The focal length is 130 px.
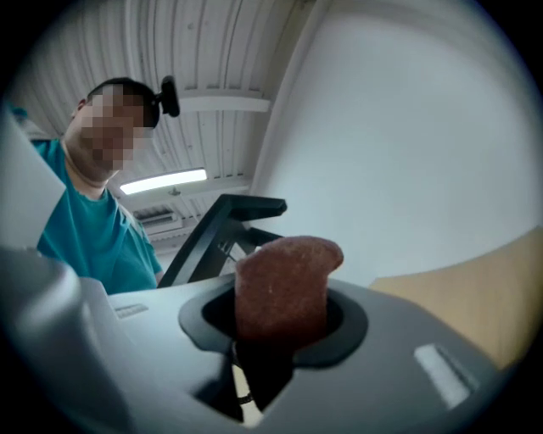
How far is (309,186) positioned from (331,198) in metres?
0.275

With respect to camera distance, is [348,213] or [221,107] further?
[221,107]

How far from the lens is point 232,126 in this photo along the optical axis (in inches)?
60.90

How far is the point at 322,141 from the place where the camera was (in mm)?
894

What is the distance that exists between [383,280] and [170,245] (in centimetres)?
539.2

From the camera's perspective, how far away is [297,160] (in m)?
1.229

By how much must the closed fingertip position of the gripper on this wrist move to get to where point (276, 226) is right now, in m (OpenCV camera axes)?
(0.052, 0.176, 1.971)

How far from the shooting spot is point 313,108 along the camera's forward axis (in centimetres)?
86.0

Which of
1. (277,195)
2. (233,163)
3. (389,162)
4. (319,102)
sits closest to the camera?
(389,162)

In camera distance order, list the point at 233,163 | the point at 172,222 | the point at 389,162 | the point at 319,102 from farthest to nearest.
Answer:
the point at 172,222 > the point at 233,163 > the point at 319,102 > the point at 389,162

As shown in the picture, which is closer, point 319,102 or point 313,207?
point 319,102

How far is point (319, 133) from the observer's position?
2.951 feet

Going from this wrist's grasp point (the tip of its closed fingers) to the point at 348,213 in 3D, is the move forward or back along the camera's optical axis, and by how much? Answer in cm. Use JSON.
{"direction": "forward", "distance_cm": 74.8}

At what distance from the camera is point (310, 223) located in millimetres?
1277

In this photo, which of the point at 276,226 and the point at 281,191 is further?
the point at 276,226

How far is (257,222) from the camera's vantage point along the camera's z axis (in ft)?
10.027

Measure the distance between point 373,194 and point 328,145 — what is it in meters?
0.486

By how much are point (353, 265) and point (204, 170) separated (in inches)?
72.29

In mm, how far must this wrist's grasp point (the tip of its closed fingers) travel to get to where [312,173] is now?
1124

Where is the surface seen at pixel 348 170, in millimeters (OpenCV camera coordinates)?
(507, -284, 776)

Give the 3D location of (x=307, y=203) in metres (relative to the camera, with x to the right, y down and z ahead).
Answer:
(0.341, -0.097, 1.257)

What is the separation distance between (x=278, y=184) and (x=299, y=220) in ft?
1.866

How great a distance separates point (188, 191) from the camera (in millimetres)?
2138

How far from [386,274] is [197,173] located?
2.051 metres

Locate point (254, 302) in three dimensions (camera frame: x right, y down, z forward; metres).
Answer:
(-0.010, 0.050, 0.063)

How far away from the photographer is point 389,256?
0.605 m

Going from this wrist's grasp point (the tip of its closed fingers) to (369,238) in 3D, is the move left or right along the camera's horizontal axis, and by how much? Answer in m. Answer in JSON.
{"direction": "right", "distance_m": 0.646}
